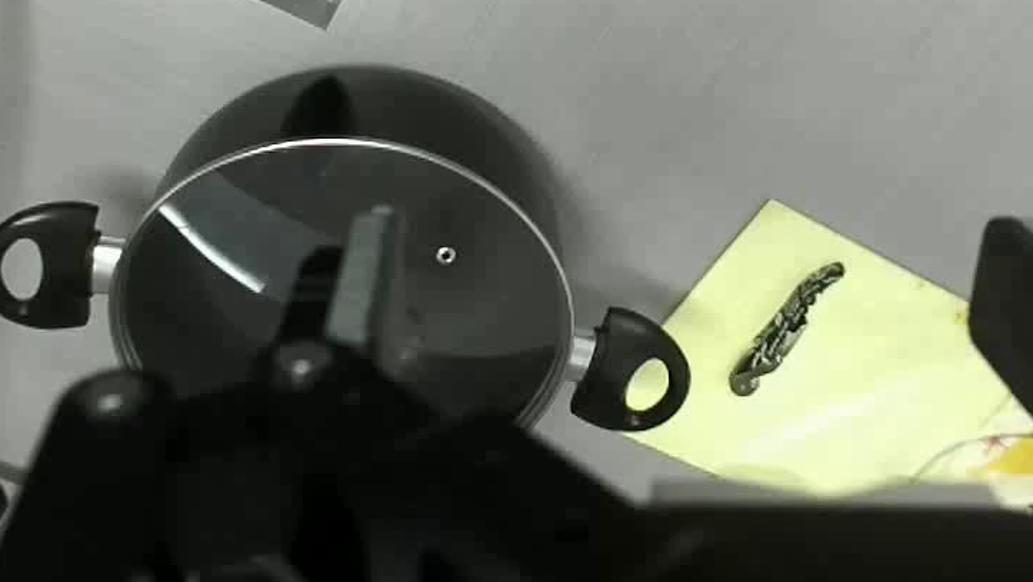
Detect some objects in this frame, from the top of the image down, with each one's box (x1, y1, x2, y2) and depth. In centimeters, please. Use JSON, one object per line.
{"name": "yellow paper", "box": [637, 203, 1024, 495], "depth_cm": 73.2}
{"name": "small dark metal object", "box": [730, 263, 846, 396], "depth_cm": 71.6}

